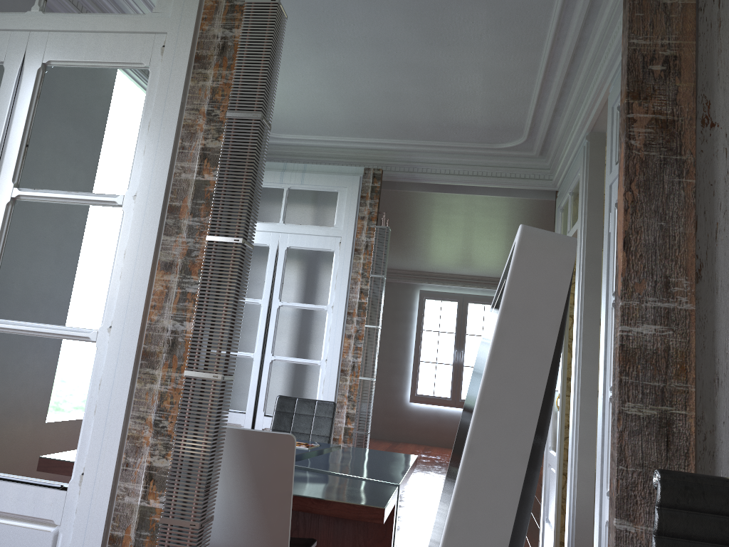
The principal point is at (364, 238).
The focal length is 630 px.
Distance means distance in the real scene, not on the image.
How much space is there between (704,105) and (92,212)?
185cm

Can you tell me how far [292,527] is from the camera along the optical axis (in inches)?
113

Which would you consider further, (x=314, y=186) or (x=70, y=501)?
(x=314, y=186)

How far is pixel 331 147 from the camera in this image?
17.9ft

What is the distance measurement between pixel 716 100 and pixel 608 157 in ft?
5.03

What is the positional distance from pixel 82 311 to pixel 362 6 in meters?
2.15

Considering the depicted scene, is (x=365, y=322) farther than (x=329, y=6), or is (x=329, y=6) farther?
(x=365, y=322)

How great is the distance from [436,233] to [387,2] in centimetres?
528

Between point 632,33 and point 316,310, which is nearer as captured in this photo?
point 632,33

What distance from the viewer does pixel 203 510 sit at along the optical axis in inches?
68.2

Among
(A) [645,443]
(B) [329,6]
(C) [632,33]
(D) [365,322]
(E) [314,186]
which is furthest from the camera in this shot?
(E) [314,186]

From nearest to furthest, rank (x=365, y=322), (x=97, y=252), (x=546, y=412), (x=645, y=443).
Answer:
(x=546, y=412)
(x=645, y=443)
(x=97, y=252)
(x=365, y=322)

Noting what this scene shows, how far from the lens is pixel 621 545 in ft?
4.87

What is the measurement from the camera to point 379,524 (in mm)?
2749

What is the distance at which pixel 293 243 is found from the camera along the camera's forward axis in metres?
5.17

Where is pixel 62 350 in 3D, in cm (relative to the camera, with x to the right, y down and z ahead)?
(-93, 35, 195)

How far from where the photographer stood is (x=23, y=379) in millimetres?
1944

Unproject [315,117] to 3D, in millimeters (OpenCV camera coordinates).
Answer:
(-376, -927, 4855)

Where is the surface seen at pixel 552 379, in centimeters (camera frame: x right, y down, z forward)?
(7, 6, 25)

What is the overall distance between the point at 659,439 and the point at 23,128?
7.00ft

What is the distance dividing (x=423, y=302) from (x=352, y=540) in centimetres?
863

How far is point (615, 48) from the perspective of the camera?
307 centimetres

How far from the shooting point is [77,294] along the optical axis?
1979mm
